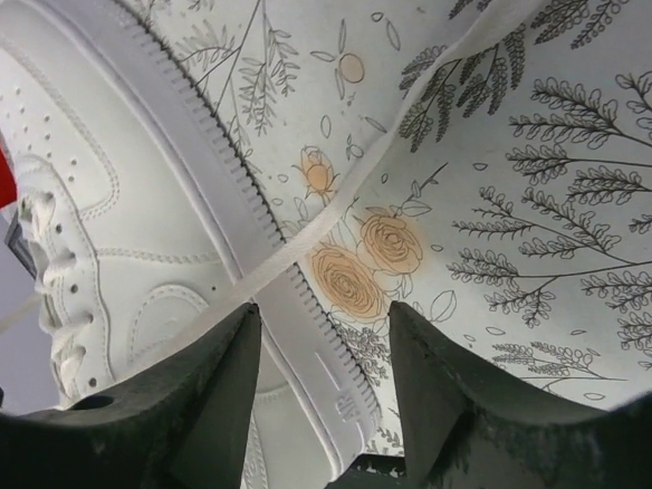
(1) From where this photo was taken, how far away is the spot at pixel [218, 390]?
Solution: 9.4 centimetres.
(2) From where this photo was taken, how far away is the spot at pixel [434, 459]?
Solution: 9.0 centimetres.
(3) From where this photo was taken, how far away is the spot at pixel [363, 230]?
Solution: 18.8 centimetres.
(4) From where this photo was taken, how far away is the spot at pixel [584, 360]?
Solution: 15.1 centimetres.
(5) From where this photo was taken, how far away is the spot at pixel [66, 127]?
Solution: 18.9 centimetres.
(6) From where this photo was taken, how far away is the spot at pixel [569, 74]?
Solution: 10.9 centimetres.
